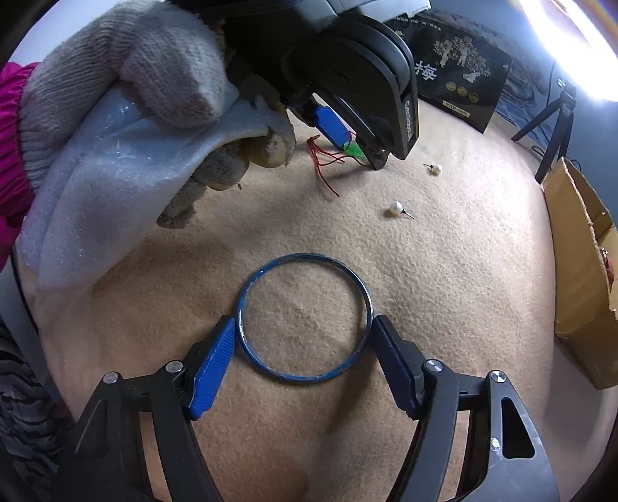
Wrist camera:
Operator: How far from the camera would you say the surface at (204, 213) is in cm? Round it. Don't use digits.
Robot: Fifteen centimetres
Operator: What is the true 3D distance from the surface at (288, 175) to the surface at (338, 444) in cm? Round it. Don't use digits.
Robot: Seventeen centimetres
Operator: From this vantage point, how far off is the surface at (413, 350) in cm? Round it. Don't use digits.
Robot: Eight centimetres
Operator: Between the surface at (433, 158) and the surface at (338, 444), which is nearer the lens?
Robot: The surface at (338, 444)
